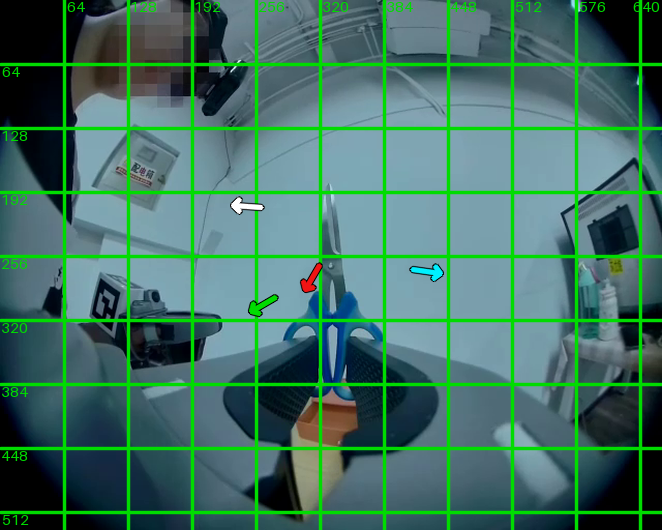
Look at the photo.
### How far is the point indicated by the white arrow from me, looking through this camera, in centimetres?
106.7 cm

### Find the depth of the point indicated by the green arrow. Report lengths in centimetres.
78.6 cm

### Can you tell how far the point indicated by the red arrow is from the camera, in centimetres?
70.2 cm

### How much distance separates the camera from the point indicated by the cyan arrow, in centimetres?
51.9 cm

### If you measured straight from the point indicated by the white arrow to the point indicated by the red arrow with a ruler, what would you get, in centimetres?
94.0 cm

